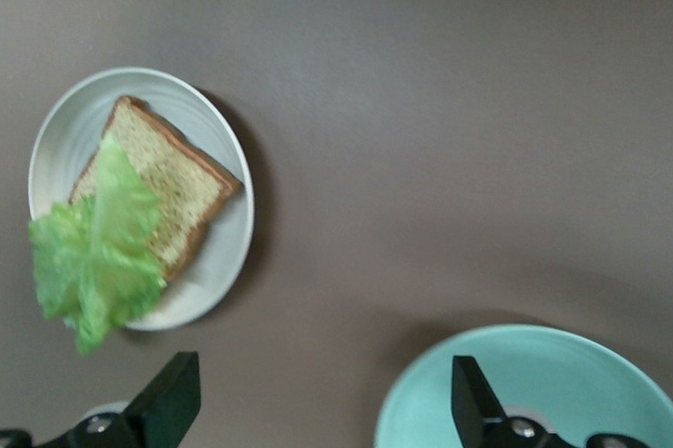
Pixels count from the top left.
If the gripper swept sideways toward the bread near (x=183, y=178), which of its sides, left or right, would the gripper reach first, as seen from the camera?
Right
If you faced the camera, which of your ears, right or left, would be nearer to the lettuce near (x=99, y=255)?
Right
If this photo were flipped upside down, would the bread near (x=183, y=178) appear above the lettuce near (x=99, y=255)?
No
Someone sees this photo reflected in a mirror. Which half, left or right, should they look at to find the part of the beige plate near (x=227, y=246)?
Right
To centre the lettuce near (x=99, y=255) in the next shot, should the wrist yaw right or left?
Left
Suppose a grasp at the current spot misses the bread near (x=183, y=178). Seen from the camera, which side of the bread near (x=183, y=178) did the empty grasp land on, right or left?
Right
